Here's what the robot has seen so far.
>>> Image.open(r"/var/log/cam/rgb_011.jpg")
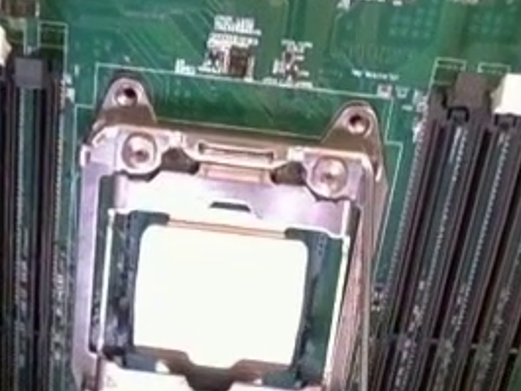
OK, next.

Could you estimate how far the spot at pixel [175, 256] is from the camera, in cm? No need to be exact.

about 20 centimetres

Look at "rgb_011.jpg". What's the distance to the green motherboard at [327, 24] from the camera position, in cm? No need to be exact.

about 18 centimetres

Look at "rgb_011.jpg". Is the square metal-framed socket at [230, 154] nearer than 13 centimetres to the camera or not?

no

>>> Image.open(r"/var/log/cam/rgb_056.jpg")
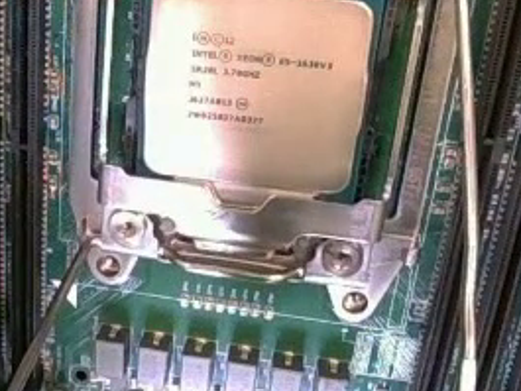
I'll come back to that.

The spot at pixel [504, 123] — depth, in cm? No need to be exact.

about 16 centimetres

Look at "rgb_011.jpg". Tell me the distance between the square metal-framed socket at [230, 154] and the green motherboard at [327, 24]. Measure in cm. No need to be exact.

about 4 centimetres

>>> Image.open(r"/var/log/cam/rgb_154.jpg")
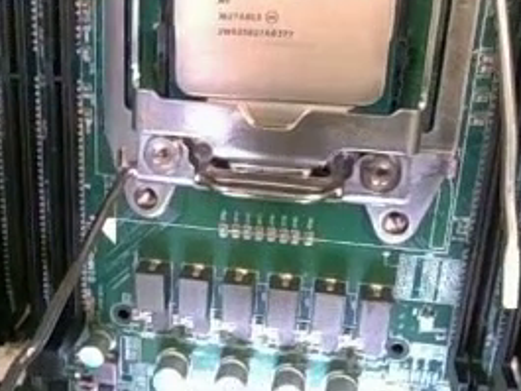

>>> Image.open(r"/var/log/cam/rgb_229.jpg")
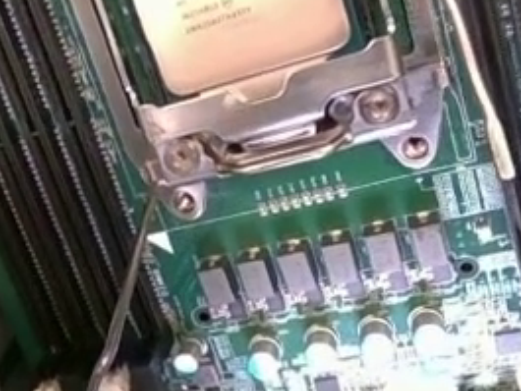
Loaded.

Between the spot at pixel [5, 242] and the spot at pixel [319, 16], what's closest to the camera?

the spot at pixel [319, 16]

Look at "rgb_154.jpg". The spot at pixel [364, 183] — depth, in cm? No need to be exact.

about 17 centimetres

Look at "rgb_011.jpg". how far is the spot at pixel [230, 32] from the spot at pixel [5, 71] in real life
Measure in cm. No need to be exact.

about 5 centimetres

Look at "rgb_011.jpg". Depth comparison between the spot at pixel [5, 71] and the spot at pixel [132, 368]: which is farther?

the spot at pixel [132, 368]

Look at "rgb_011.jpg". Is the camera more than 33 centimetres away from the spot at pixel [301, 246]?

no

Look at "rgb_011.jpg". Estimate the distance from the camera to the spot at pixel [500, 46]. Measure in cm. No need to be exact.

about 19 centimetres

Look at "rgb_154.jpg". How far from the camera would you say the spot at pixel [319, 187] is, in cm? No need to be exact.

about 17 centimetres

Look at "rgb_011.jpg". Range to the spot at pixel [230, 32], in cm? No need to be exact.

about 18 centimetres

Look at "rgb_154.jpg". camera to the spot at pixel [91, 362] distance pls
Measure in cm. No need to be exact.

about 19 centimetres

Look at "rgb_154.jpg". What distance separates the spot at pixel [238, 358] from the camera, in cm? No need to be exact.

about 19 centimetres

